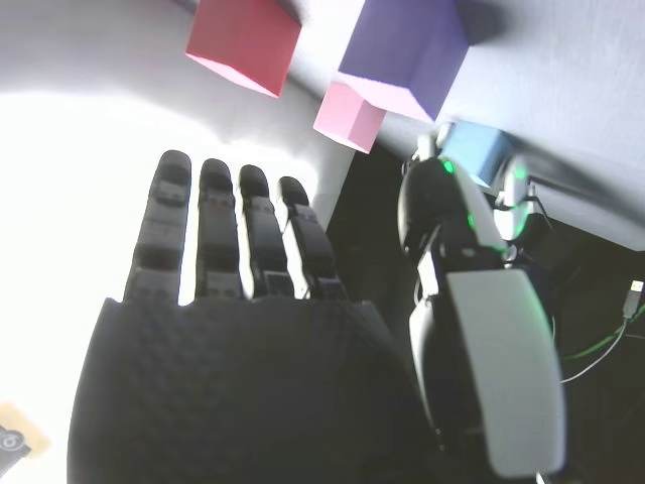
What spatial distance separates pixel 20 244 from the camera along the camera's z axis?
336 mm

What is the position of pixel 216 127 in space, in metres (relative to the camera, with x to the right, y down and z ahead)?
(-0.154, -0.188, 0.452)

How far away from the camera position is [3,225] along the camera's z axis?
0.319 metres

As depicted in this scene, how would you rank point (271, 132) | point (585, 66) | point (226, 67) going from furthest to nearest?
point (271, 132), point (226, 67), point (585, 66)

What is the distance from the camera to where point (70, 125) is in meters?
0.326

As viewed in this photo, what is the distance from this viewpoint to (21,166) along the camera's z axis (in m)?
0.310

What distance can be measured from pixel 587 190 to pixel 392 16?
14.00 inches

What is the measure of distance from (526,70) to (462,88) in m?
0.076

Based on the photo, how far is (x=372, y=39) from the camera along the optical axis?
175 millimetres

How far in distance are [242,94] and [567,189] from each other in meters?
0.470

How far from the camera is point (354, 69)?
0.182m

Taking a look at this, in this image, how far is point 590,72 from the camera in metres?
0.161

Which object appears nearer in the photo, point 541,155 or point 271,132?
point 541,155

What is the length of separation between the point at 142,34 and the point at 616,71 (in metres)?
0.420

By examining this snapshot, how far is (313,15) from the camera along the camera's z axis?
0.240 metres

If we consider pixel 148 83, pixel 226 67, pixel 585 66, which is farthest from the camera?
pixel 148 83

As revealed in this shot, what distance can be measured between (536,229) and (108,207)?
88.1 centimetres

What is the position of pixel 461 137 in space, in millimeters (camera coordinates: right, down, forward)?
(150, -134, 347)

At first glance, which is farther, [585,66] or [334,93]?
[334,93]

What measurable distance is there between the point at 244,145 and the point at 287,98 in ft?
0.353

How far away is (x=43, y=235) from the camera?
349mm

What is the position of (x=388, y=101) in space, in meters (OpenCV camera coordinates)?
(0.041, -0.100, 0.200)
